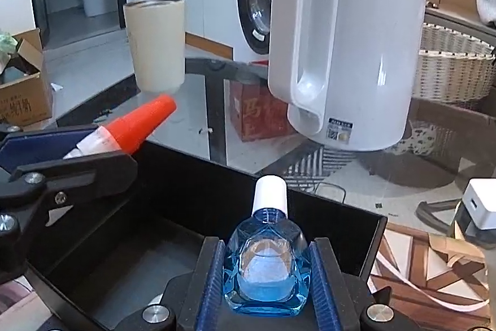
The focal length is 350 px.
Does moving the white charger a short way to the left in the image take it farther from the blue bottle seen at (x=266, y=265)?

no

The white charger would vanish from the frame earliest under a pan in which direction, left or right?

left

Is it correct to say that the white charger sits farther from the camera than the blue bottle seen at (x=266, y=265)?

yes

